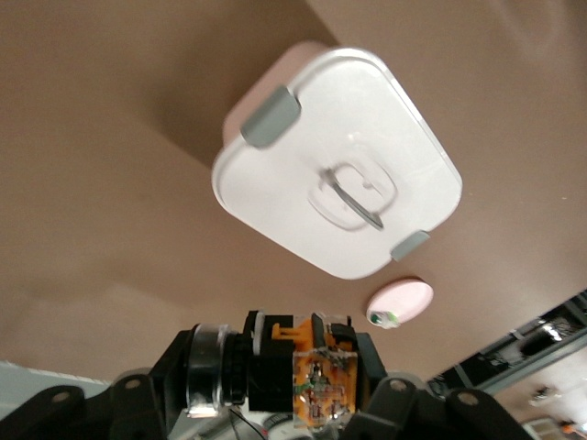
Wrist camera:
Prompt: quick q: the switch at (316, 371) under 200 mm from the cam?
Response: Yes

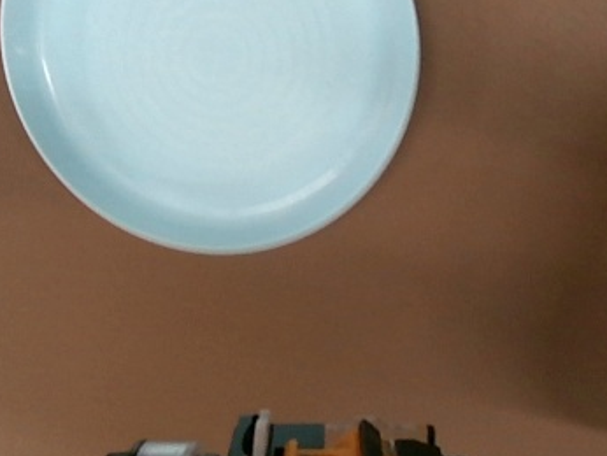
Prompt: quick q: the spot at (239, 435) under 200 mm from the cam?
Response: Yes

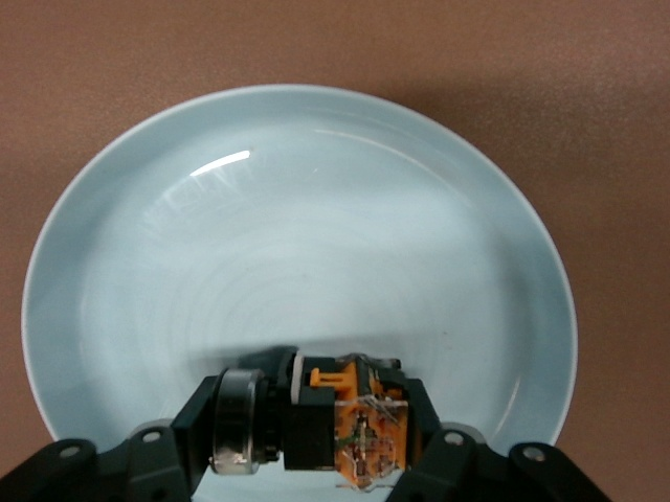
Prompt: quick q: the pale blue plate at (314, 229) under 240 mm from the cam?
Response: Yes

